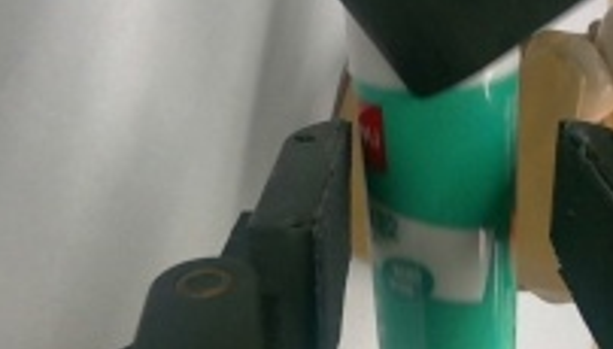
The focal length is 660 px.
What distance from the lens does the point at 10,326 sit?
13.4cm

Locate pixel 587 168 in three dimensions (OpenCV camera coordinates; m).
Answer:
(0.035, -0.001, 0.078)

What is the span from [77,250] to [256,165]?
0.053m

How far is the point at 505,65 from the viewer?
0.299ft

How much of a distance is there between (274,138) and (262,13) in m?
0.034

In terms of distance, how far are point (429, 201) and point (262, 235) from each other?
31mm

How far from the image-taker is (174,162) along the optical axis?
161mm

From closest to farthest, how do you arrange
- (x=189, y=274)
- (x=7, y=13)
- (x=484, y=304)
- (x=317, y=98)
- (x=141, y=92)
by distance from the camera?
(x=189, y=274) < (x=484, y=304) < (x=7, y=13) < (x=141, y=92) < (x=317, y=98)

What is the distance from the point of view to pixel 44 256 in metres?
0.138

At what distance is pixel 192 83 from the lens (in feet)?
0.542

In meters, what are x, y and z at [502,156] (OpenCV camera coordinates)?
(0.028, -0.003, 0.091)

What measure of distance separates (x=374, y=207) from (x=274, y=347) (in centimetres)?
2.3

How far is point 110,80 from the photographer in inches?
5.85

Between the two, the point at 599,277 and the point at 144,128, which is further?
the point at 144,128

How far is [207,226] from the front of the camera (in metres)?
0.168

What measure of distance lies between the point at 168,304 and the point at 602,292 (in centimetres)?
4.9

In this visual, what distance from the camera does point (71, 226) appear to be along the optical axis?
0.467 ft

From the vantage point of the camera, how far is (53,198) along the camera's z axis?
13.9 centimetres

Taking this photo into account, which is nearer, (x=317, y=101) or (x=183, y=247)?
(x=183, y=247)

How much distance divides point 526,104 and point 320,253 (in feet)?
0.338

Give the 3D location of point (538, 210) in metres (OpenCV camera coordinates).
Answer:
(0.057, 0.009, 0.156)

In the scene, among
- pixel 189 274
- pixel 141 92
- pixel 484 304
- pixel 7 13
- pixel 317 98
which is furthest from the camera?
pixel 317 98

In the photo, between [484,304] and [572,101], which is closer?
[484,304]
